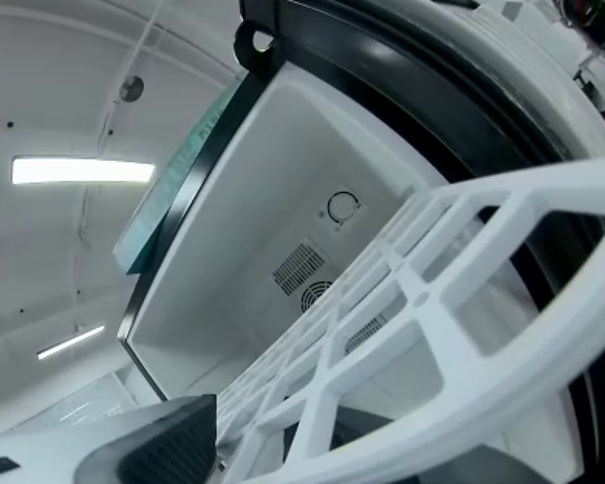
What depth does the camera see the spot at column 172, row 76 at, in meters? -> 1.908 metres
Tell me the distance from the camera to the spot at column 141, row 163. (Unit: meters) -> 1.660 metres
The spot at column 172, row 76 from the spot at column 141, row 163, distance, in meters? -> 1.036 metres
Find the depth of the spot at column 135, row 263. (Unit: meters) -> 0.199 metres
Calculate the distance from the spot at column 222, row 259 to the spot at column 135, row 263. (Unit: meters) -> 0.112 metres
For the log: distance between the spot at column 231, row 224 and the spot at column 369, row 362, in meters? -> 0.206 metres
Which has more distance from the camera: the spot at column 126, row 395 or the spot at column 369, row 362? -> the spot at column 126, row 395
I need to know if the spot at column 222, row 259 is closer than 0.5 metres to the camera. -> yes
